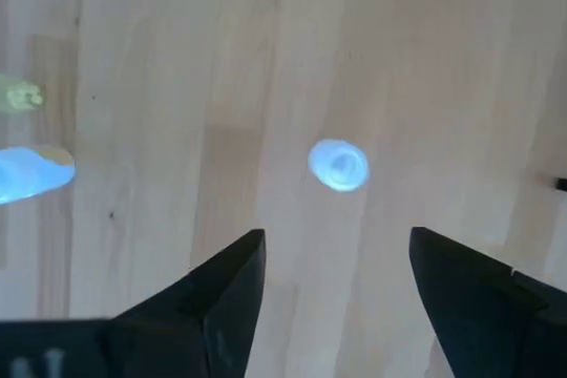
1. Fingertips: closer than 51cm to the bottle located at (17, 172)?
yes
